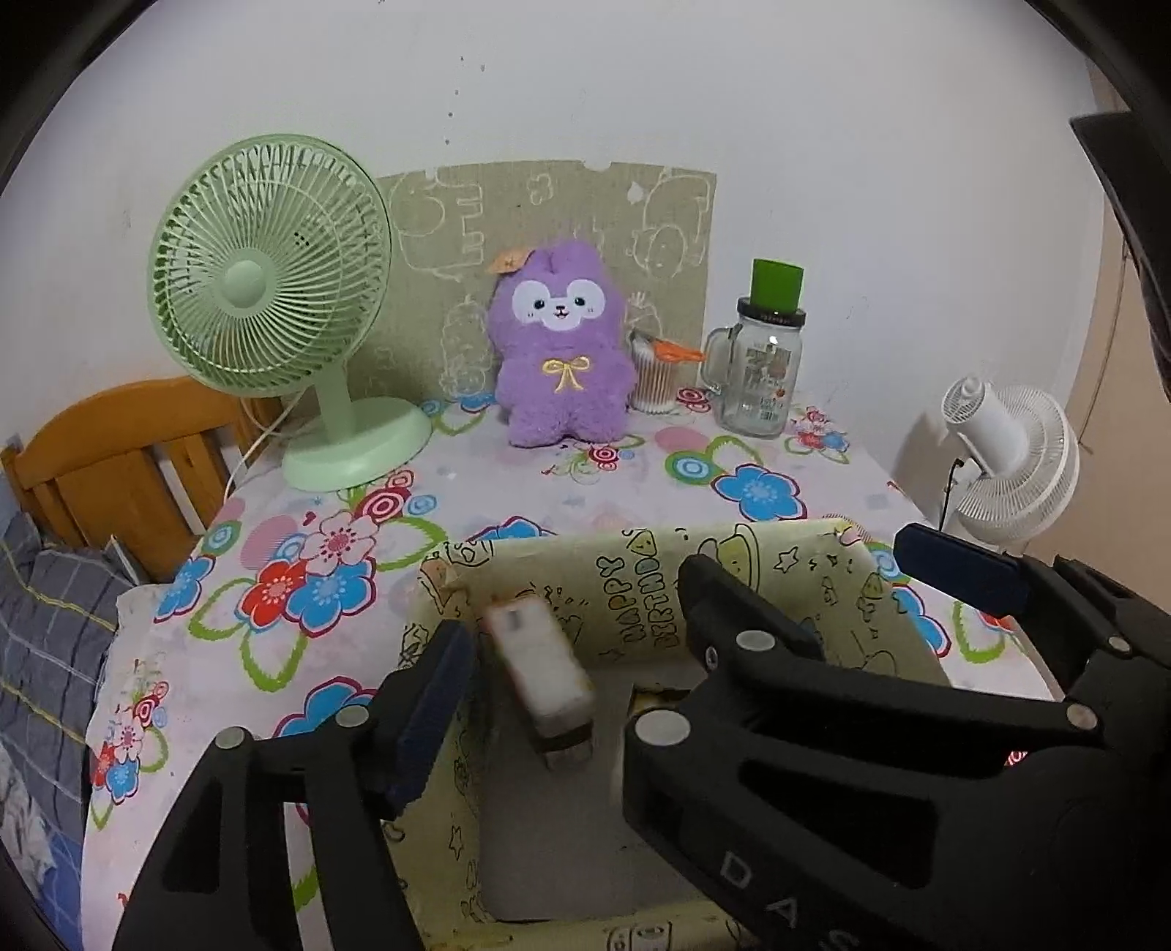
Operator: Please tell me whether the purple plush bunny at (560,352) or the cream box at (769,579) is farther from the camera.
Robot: It's the purple plush bunny.
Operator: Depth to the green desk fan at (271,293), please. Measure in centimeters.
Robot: Around 22.8 centimeters.
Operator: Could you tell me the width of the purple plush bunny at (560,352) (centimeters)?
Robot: Something like 13.3 centimeters.
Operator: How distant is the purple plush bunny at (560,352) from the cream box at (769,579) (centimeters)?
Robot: 28.9 centimeters
